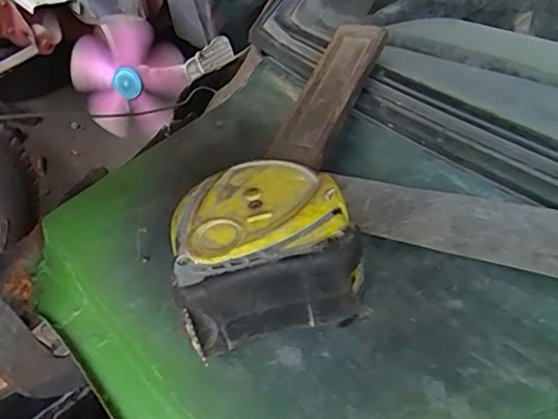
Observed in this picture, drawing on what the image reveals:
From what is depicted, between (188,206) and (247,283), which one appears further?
(188,206)

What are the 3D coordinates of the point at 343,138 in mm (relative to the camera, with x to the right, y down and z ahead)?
(32, -35, 269)

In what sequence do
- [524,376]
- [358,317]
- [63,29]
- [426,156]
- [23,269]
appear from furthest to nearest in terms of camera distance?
[63,29] > [23,269] > [426,156] > [358,317] > [524,376]

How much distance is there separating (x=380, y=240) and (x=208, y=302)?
0.080m

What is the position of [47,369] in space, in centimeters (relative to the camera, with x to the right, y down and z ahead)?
(-11.4, 7.9, 27.0)

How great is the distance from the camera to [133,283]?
23.0cm

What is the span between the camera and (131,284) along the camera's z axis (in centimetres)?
22.9

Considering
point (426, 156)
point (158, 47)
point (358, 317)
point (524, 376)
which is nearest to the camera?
point (524, 376)

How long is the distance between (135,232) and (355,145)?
112 mm

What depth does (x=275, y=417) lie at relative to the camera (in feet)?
0.576

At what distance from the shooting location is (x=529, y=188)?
8.22 inches

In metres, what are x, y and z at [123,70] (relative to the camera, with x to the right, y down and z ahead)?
(-0.374, -0.335, 1.321)

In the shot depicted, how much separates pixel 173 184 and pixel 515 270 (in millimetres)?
164

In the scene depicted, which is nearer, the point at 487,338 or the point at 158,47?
the point at 487,338

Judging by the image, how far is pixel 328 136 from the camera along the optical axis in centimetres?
25.4

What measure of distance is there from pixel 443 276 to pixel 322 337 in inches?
2.05

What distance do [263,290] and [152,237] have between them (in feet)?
0.293

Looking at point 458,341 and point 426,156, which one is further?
point 426,156

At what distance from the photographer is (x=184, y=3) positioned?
1729 millimetres

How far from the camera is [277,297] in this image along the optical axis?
0.592 ft

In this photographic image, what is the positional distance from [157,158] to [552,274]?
0.659ft

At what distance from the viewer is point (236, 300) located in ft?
0.580

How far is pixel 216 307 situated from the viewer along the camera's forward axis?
175 millimetres
